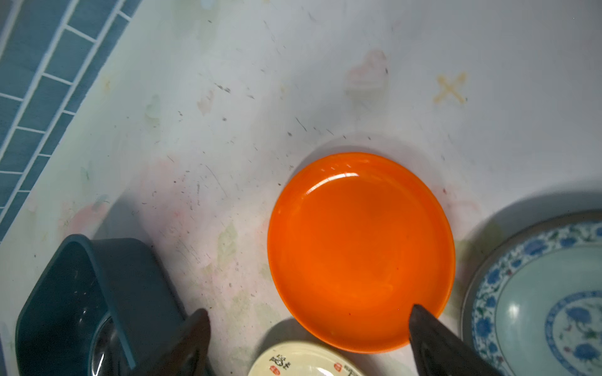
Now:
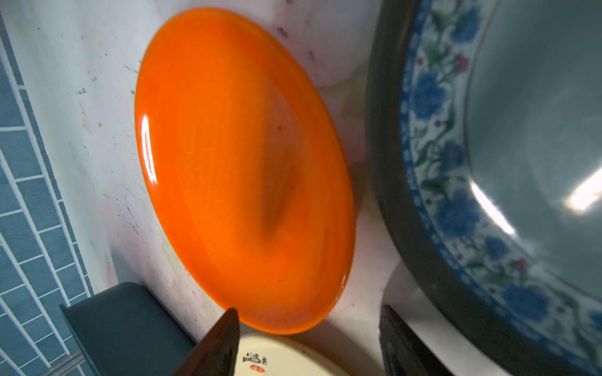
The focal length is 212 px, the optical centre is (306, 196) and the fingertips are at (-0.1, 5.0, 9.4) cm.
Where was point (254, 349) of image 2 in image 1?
[288, 353]
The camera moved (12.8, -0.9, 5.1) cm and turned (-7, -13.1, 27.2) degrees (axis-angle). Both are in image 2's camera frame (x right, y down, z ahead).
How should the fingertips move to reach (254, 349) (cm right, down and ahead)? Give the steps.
Same point in image 1: (288, 353)
Lens distortion: small
Without the rotation = (288, 353) rotated by (7, 13.1, -27.2) degrees = (400, 303)
Disparity in x = 400 − 254 = 146 px
Pixels from centre = 400 − 306 = 94 px
Depth = (focal length × move right − pixels from centre × move ahead) ÷ disparity = (212 × 12.8 − 94 × 5.1) ÷ 146 = (2713.6 − 479.4) ÷ 146 = 2234.2 ÷ 146 = 15.3 cm
Right of the camera ≈ -3.7 cm
Down from the camera ≈ 10.3 cm
Offset = (right, down, depth) − fingertips = (-3.7, 10.3, 15.3) − (-0.1, 5.0, 9.4) = (-3.6, 5.3, 5.9) cm
Between the fingers? no
